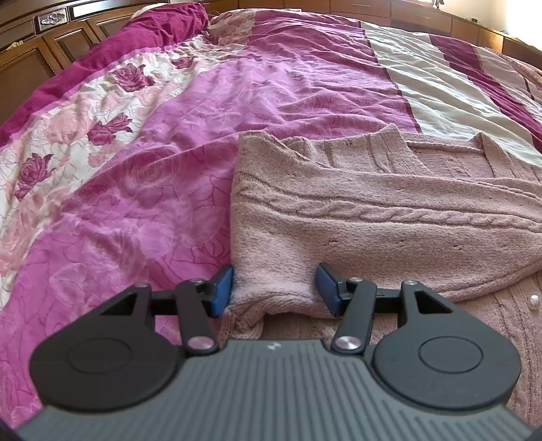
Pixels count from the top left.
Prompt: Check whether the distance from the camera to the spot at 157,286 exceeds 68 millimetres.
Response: Yes.

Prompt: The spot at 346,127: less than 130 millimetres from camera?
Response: No.

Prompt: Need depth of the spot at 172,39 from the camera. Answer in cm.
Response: 71.9 centimetres.

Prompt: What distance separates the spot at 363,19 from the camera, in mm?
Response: 1579 millimetres.

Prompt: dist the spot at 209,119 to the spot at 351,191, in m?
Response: 0.232 metres.

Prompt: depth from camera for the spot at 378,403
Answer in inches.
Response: 1.5 inches.

